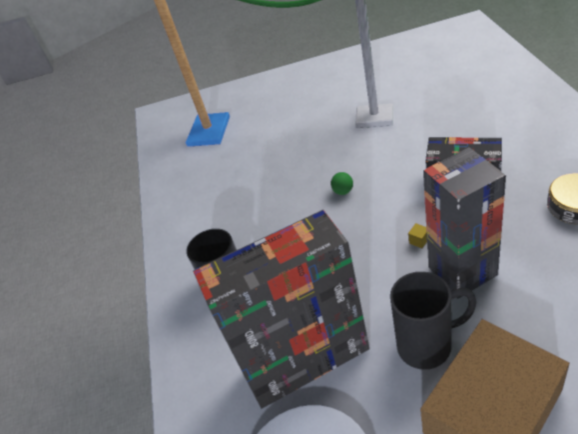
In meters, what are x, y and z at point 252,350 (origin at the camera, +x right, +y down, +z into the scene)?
(-0.041, 0.150, 0.646)

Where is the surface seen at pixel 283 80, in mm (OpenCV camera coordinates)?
(-13, -309, 1282)

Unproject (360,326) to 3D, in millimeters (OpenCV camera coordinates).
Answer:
(91, 138, 710)

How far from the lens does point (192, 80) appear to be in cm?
110.1

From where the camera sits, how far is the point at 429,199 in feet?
2.342

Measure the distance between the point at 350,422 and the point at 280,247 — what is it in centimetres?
23.1

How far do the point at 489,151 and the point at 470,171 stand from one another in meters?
0.220

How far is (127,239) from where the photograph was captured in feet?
7.410

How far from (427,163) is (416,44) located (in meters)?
0.510

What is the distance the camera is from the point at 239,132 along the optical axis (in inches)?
46.10

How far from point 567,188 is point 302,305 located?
1.558ft

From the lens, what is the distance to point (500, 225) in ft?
2.346

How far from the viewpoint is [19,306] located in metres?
2.124

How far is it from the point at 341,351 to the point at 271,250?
7.64 inches

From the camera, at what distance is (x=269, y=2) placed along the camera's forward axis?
96.8 cm

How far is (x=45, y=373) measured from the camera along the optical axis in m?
1.886

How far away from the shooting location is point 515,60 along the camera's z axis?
115.7 centimetres
